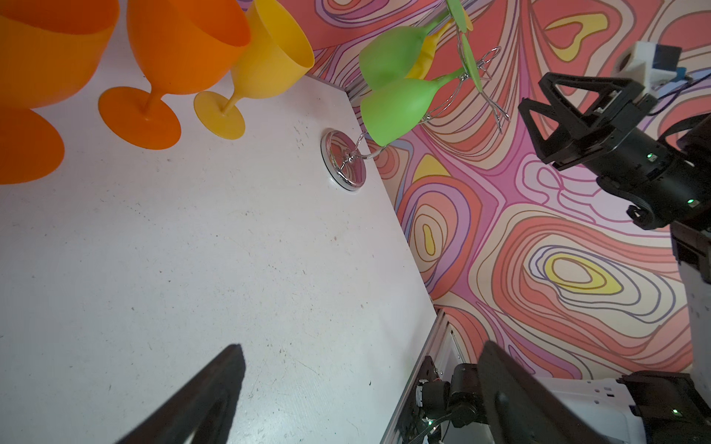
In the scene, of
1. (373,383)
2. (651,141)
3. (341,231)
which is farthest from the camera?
(341,231)

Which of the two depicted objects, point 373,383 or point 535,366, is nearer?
point 373,383

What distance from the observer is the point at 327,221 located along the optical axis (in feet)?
1.645

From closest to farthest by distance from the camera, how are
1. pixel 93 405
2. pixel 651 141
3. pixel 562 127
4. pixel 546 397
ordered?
1. pixel 546 397
2. pixel 93 405
3. pixel 651 141
4. pixel 562 127

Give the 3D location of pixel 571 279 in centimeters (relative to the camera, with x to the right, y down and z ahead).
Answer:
(53.1, 14.3, 61.7)

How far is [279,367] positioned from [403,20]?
781mm

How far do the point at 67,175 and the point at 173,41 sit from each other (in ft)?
0.516

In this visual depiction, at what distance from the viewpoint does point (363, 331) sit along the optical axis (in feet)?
1.551

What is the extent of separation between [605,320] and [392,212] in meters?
0.570

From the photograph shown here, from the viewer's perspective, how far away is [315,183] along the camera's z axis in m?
0.510

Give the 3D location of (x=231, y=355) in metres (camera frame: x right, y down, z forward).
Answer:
(-0.044, 0.044, 0.086)

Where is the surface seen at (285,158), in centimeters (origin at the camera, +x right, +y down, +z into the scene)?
(-13.5, -10.5, 46.6)

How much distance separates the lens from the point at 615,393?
36.7cm

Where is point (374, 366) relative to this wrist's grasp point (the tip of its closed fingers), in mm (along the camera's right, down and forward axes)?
(31, 208, 369)

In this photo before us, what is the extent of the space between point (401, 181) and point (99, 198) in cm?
69.5

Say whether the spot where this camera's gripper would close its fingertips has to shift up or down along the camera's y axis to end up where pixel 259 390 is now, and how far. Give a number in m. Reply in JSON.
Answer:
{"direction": "down", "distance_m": 0.142}

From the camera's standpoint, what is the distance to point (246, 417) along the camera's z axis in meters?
0.276

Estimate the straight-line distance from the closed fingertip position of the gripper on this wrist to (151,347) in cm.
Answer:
24.8

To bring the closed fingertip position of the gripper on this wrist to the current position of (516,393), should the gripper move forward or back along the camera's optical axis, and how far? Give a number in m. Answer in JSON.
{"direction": "back", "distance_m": 0.021}

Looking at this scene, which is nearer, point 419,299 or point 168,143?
point 168,143

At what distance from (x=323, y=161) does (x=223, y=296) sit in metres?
0.344

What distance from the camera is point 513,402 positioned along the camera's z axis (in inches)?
2.95

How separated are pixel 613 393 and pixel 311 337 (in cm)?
45.6

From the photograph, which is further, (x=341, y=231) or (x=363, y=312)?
(x=341, y=231)

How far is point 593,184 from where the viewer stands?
57.0 cm

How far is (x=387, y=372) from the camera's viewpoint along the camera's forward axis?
1.599 ft

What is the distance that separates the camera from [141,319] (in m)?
0.236
